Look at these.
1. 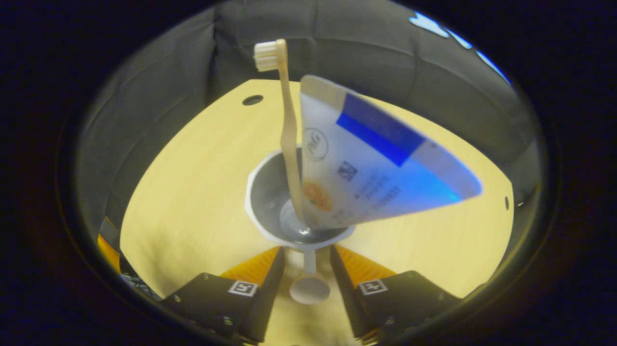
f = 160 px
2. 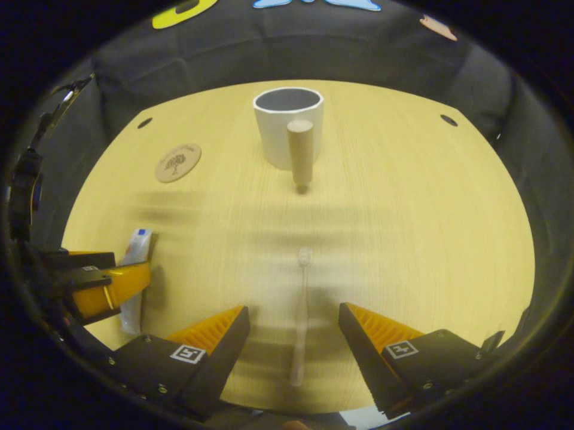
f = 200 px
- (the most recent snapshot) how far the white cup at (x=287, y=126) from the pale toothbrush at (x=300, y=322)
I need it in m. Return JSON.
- {"estimate_m": 0.208}
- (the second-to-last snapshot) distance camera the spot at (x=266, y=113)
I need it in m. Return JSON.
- {"estimate_m": 0.299}
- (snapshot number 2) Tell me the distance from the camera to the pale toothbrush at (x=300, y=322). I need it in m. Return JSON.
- {"estimate_m": 0.162}
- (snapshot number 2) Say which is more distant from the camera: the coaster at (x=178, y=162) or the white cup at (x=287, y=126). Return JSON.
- {"estimate": "coaster"}
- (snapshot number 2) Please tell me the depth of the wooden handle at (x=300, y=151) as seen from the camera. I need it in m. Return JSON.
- {"estimate_m": 0.167}
